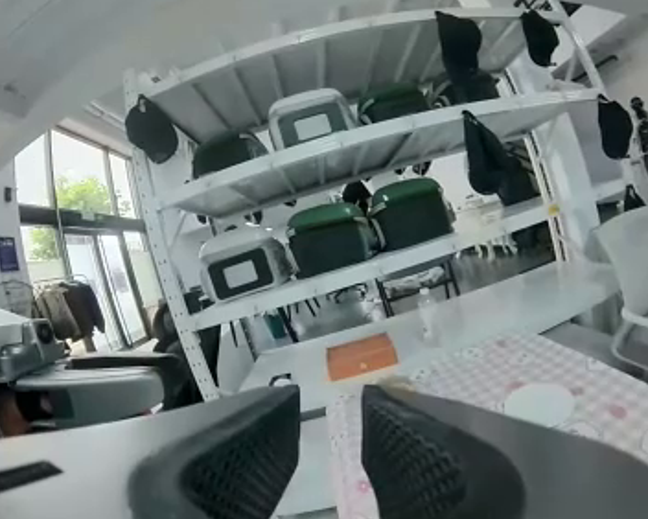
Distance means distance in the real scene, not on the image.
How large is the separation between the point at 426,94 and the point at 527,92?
2.866ft

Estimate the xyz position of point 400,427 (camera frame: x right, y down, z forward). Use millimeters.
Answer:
(24, 55, 81)

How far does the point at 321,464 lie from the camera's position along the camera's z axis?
0.670 meters

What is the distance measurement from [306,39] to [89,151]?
6.214m

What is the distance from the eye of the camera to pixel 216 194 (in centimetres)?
101.4

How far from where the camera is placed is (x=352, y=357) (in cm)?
94.1

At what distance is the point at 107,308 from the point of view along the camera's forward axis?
4.305 metres

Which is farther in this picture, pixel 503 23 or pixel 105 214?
pixel 105 214

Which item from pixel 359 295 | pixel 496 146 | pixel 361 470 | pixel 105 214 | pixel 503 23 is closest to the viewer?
pixel 361 470

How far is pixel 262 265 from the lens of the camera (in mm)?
1029

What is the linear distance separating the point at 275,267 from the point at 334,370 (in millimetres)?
434

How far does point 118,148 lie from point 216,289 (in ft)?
21.677

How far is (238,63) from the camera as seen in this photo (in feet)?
2.766

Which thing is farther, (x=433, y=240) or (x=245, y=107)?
(x=245, y=107)

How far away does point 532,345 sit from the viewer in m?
0.713

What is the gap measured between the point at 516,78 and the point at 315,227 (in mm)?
1645

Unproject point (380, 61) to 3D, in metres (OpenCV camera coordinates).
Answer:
(0.258, -0.920, 1.105)

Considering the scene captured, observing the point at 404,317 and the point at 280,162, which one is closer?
the point at 280,162

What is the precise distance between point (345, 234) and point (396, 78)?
0.985m

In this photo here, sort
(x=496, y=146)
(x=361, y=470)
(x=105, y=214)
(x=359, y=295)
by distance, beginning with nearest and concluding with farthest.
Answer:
(x=361, y=470)
(x=496, y=146)
(x=359, y=295)
(x=105, y=214)

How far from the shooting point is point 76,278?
3.816m

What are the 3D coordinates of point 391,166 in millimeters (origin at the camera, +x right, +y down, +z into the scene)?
(356, -494, 1401)

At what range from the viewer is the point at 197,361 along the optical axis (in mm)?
871
